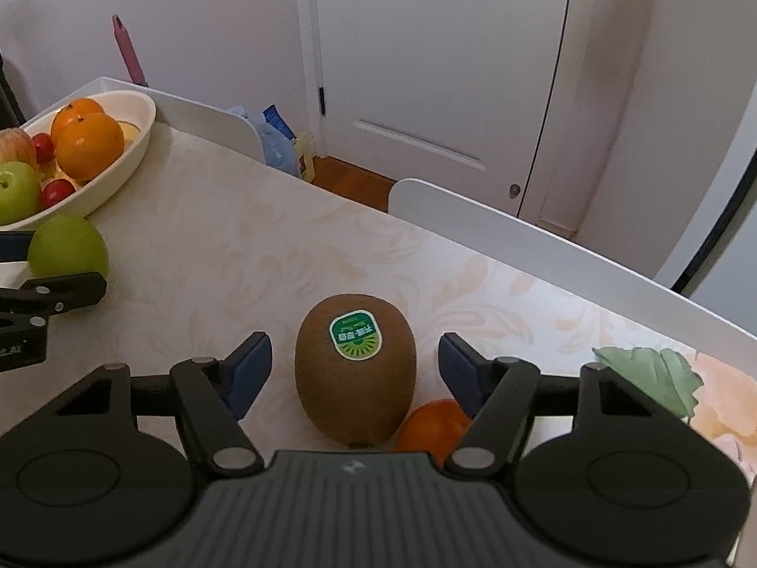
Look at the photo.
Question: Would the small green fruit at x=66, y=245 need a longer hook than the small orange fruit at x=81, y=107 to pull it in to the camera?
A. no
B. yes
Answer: A

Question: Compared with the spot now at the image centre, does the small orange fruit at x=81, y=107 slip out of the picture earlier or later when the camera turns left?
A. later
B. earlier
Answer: A

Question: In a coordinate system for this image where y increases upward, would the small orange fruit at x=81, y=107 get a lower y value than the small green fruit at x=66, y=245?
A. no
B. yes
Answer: A

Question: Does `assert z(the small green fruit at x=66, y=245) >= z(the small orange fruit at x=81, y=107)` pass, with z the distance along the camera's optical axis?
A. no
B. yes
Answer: A

